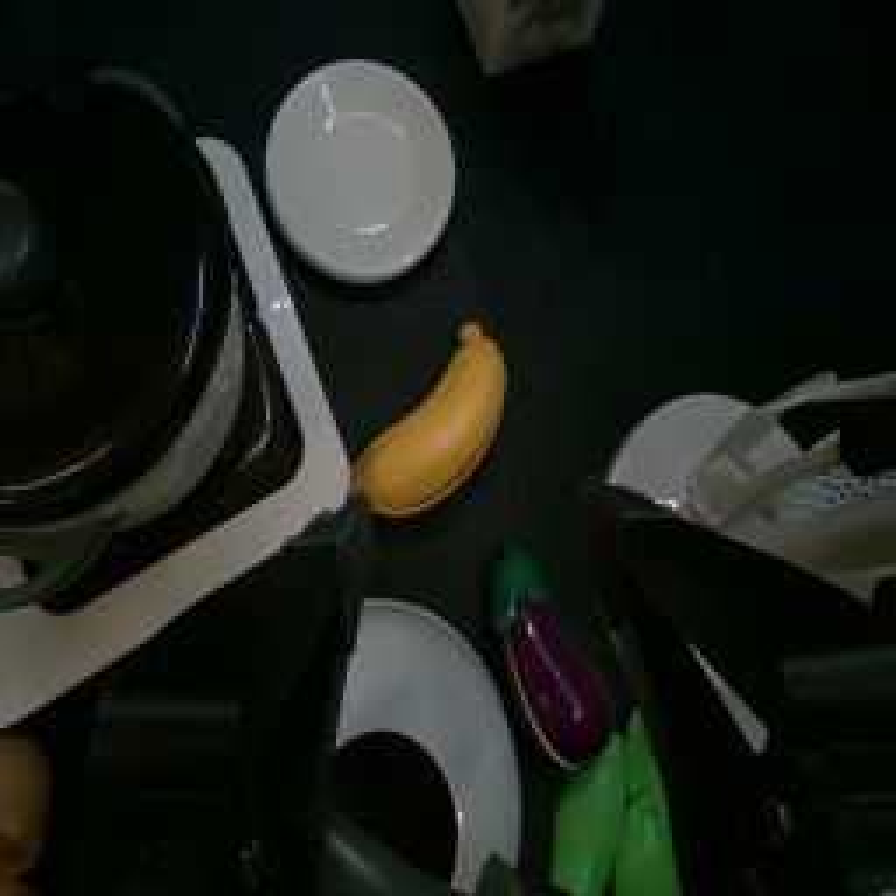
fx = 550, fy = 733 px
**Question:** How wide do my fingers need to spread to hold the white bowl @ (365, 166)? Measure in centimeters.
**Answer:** I'd put it at 10.1 cm.

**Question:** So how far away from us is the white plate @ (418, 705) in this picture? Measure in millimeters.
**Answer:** Its depth is about 245 mm.

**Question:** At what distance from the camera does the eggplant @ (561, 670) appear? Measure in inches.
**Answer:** Looks like 9.2 in.

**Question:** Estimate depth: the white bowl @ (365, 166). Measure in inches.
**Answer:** 11.9 in or so.

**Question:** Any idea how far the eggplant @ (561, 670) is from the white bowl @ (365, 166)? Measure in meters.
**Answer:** About 0.220 m, straight-line.

